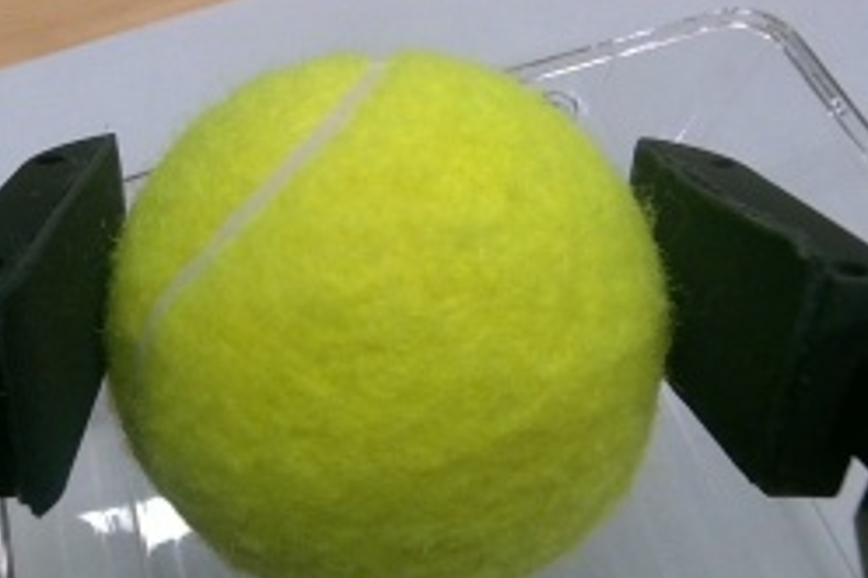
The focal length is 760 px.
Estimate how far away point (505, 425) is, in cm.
7.9
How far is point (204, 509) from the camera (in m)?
0.089
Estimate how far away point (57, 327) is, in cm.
8.6
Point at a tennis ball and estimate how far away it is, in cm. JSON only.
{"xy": [390, 292], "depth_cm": 7.8}
